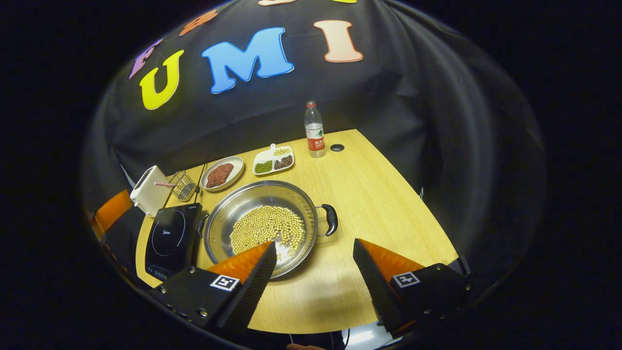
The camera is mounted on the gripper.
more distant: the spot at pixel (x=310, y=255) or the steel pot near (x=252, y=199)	steel pot near (x=252, y=199)
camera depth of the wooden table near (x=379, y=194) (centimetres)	38.8
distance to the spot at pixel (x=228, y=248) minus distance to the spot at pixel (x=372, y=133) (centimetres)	-39.3
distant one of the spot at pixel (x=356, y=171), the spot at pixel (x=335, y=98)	spot at pixel (x=335, y=98)
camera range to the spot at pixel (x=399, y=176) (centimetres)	42.4
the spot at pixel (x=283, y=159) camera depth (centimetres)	56.6
